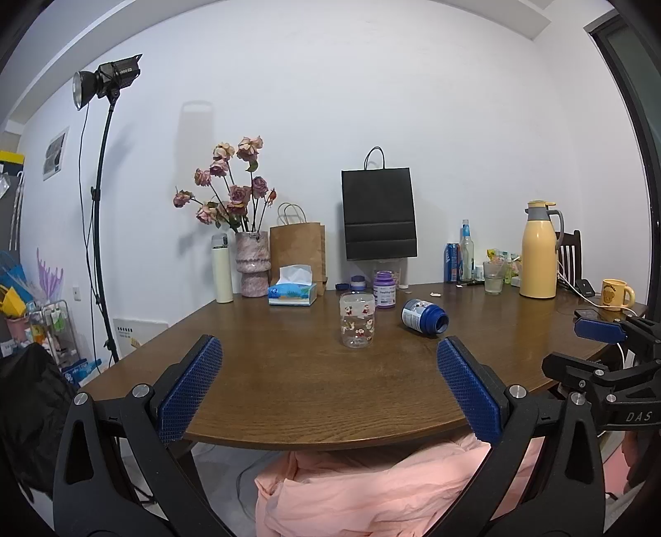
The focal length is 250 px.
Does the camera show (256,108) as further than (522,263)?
Yes

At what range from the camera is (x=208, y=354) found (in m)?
0.093

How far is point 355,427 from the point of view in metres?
0.231

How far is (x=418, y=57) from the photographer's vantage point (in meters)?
0.911

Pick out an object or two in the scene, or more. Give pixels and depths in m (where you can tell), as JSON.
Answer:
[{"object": "white flask", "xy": [223, 269], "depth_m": 0.803}, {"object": "clear glass", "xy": [357, 320]}, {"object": "blue cup", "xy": [425, 316], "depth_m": 0.454}, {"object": "wooden table", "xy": [288, 392], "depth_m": 0.308}, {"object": "yellow jug", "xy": [539, 252], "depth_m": 0.587}]

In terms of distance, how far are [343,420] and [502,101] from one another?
5.212 feet

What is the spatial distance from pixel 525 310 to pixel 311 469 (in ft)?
2.070

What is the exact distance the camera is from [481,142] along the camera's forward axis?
0.965 meters

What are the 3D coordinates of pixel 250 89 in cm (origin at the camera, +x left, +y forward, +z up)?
(34.8, 91.3, 78.6)

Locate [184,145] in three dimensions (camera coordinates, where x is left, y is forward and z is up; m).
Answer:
(0.648, 0.929, 0.535)

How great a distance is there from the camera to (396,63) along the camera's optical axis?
3.001 feet

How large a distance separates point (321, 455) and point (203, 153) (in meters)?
1.129

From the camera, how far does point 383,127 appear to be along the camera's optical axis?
3.116 feet

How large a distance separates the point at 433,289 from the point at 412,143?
24.12 inches

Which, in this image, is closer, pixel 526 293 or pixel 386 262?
pixel 526 293

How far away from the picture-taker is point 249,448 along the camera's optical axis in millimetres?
206

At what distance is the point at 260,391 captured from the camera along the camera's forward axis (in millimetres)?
306

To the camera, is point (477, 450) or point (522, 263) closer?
point (477, 450)
